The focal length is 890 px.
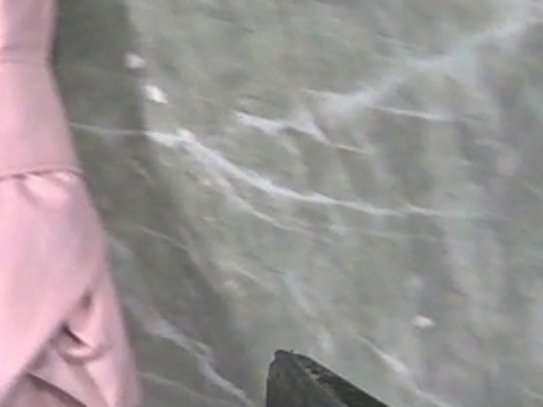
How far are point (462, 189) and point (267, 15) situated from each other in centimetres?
6.4

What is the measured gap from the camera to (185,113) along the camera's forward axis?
0.233m

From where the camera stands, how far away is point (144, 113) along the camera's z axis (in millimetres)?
233

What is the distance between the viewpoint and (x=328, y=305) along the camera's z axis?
226mm

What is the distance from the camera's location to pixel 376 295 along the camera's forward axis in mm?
226

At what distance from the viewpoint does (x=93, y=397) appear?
0.600 ft

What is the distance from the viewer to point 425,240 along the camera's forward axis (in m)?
0.228

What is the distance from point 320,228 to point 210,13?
0.062 meters

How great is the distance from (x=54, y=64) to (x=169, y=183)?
45 mm

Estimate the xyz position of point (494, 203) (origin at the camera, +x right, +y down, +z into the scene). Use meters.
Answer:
(0.051, 0.001, 0.229)

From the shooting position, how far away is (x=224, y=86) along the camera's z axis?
0.233m

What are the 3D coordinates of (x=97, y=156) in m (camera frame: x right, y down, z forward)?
(-0.046, -0.012, 0.232)

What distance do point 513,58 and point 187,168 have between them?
0.268ft

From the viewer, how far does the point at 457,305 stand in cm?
22.6

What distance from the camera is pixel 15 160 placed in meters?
0.184

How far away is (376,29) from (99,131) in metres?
0.073

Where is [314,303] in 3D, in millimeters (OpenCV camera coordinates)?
(9, 25, 227)
